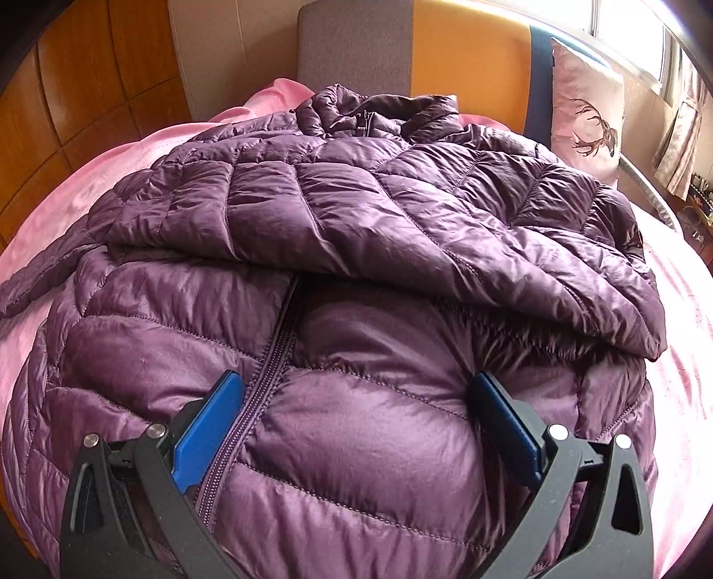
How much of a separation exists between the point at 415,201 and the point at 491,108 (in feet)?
2.802

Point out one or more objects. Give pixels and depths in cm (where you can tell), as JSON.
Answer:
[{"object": "purple quilted jacket", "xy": [357, 209], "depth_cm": 13.3}, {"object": "deer-print pillow", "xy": [586, 107]}]

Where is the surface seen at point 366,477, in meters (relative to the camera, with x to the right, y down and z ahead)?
(0.004, 0.064, 0.083)

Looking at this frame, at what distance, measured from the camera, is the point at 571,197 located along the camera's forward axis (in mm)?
152

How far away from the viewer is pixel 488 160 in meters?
0.181

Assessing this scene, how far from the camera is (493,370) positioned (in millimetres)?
114

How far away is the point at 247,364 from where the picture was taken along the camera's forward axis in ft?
0.380

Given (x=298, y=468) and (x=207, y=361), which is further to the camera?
(x=207, y=361)

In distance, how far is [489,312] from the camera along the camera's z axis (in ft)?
0.387

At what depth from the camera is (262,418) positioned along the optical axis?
0.101 m

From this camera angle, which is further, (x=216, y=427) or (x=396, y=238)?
(x=396, y=238)

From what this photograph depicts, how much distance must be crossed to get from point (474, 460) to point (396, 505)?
36 mm

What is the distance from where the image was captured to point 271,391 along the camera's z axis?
110 mm

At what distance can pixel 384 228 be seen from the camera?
124 mm

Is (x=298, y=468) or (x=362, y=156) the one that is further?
(x=362, y=156)

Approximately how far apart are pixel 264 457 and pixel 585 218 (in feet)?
0.825

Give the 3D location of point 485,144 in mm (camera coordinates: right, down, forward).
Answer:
(119, -143, 204)

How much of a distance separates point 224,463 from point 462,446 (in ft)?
0.311
